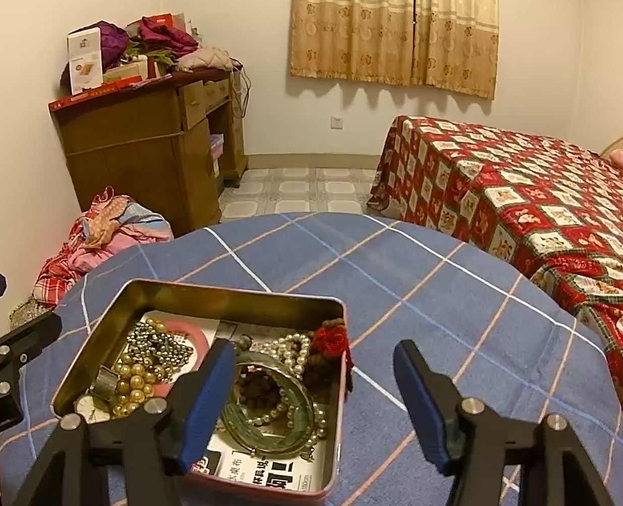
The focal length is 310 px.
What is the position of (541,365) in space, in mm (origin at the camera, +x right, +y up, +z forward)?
(220, -104, 221)

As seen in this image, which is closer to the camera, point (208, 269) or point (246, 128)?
point (208, 269)

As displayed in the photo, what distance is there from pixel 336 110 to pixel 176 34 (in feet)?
4.163

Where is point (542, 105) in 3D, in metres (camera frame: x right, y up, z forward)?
(1.972, 1.287, 1.884)

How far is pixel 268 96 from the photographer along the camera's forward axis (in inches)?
78.66

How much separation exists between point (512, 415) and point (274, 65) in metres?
2.244

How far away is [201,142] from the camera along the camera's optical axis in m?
1.221

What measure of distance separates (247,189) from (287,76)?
2.813 ft

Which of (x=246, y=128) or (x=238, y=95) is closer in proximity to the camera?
(x=238, y=95)

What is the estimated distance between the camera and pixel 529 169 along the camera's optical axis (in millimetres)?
746

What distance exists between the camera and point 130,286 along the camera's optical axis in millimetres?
254

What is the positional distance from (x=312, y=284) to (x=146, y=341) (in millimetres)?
177

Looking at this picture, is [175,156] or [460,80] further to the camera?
[460,80]

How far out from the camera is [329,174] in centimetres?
221.8

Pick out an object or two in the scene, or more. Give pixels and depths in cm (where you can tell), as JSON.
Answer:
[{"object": "red-tasselled bead string", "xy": [331, 337]}, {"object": "green bangle", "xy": [301, 418]}, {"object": "red patterned cover", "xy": [571, 235], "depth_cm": 42.1}, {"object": "blue checked cloth", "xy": [445, 304], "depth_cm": 29.8}, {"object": "metal tin", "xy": [85, 339]}]

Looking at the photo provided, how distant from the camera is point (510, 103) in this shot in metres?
1.927

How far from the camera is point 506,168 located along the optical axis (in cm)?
70.6

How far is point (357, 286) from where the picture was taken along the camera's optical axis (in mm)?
323
